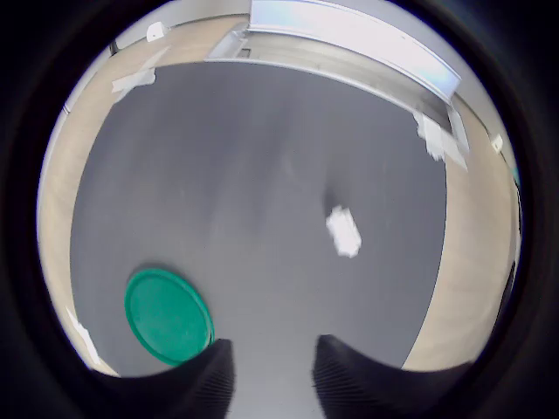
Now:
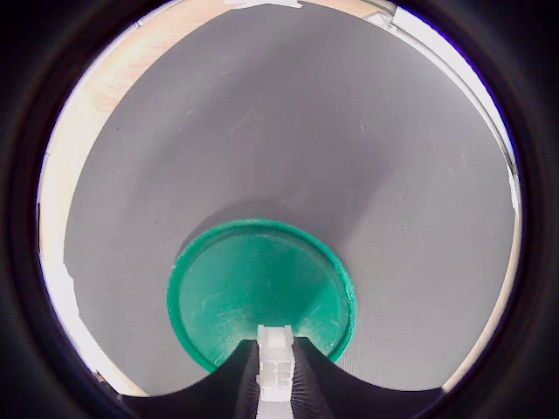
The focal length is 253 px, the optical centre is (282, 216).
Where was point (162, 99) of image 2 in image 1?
[92, 209]
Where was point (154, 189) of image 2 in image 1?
[104, 265]
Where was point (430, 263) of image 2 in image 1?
[254, 270]
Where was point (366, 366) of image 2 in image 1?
[242, 349]
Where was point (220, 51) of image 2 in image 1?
[108, 164]
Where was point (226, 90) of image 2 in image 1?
[116, 197]
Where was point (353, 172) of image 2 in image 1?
[179, 228]
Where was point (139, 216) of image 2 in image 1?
[103, 280]
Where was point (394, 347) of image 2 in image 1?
[257, 335]
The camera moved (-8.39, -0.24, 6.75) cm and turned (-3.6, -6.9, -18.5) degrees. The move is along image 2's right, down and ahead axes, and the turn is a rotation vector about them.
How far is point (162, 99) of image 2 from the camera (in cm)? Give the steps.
In image 1: (92, 209)
Lens distortion: too large to triangulate
Depth: about 11.5 cm
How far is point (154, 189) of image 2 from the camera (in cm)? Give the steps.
In image 1: (104, 265)
Lens distortion: too large to triangulate
Depth: about 10.9 cm
